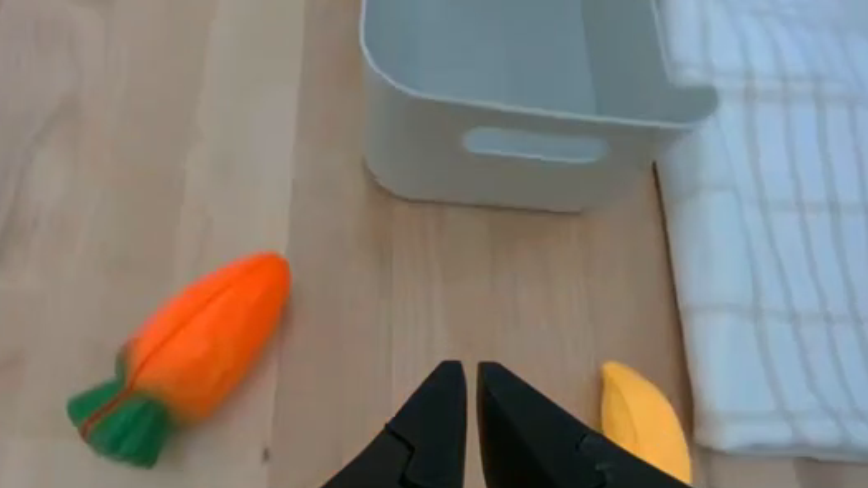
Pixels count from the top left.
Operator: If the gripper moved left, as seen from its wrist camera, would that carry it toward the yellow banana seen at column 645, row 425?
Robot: no
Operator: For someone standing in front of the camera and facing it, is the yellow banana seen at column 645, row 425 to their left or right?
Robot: left
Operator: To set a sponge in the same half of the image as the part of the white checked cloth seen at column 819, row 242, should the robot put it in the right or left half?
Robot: right
